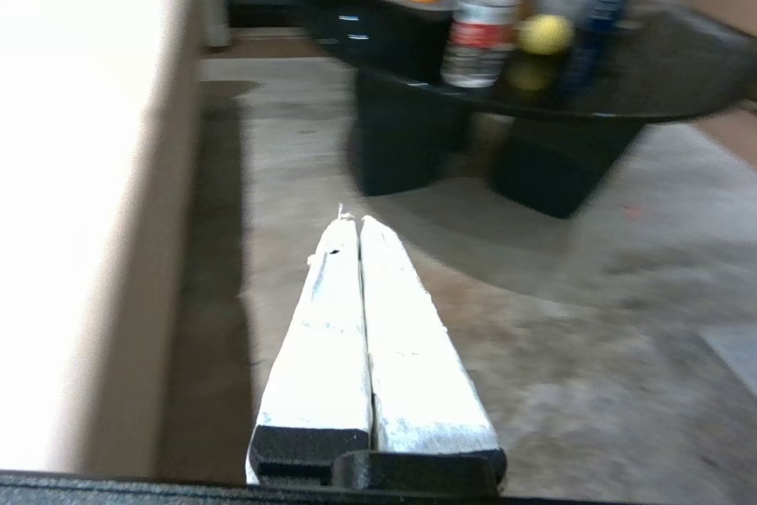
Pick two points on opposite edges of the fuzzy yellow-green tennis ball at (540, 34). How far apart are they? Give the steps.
Real size ≈ 8.8 cm
Endpoints: (520, 33), (572, 37)
Size in the image = √((572 - 520)² + (37 - 33)²) = 52 px
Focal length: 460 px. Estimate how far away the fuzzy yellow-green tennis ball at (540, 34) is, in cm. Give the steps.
Distance from the camera = focal length · real size / size in the image = 460 · 8.8 / 52 = 77.8 cm
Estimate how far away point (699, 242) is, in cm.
112.3
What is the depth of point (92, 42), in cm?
81.3
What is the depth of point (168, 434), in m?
0.754
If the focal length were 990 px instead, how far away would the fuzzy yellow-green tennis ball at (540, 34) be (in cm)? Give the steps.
Distance from the camera = focal length · real size / size in the image = 990 · 8.8 / 52 = 167.5 cm
